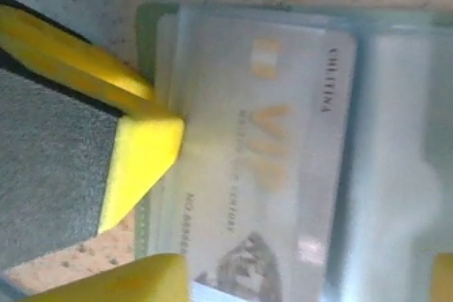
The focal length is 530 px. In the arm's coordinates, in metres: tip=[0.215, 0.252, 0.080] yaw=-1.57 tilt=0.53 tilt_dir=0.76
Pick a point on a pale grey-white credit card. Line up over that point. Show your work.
Pale grey-white credit card: at (259, 85)
Going straight down, the gripper lands at: (396, 181)
Offset right in the image ≈ -0.040 m
Offset up in the image ≈ 0.028 m
Image right, in the arm's axes = (cos(yaw), sin(yaw)) = (cos(-1.57), sin(-1.57)) = (0.001, -1.000)
Image up, in the arm's axes = (-sin(yaw), cos(yaw)) = (1.000, 0.001)
Move = offset right * image right + offset up * image up = -0.040 * (0.001, -1.000) + 0.028 * (1.000, 0.001) = (0.028, 0.040) m
Target = tip + move = (0.215, 0.252) + (0.028, 0.040) = (0.243, 0.292) m
Distance to move = sqrt(0.028^2 + 0.040^2) = 0.049 m
Lined up already (within 0.02 m)? 0.049 >= 0.02, so no
